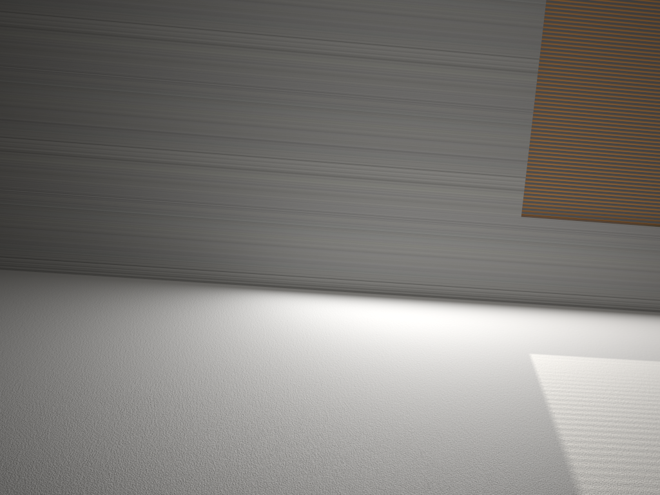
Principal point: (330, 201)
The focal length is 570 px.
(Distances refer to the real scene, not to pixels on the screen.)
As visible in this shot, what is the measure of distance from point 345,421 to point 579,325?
230 cm

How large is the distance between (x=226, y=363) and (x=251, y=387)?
28cm

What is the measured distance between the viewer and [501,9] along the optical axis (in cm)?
411

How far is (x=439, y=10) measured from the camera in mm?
4095

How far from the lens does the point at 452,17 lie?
4103 millimetres

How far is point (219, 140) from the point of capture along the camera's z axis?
162 inches

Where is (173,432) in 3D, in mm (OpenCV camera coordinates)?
(-585, 861, 2124)

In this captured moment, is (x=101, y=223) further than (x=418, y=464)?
Yes

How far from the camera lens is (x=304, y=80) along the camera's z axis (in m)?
4.11

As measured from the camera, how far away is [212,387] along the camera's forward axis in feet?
8.27

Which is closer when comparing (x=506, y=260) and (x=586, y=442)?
(x=586, y=442)

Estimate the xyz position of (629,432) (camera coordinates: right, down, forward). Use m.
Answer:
(1.27, 0.98, 2.41)

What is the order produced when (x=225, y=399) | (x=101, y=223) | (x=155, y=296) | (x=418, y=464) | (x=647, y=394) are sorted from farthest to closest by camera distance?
(x=101, y=223), (x=155, y=296), (x=647, y=394), (x=225, y=399), (x=418, y=464)

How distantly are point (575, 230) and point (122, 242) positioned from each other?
3.39 m

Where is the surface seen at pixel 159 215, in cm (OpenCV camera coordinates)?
(-125, 10, 417)

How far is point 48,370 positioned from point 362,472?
4.96 ft

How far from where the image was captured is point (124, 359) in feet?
9.00

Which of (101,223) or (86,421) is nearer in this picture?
(86,421)

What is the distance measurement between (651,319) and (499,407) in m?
2.31

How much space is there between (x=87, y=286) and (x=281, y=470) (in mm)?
2498

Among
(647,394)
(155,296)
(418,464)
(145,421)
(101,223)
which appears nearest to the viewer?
(418,464)

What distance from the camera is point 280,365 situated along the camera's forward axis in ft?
9.25

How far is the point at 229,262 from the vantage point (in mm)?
4231
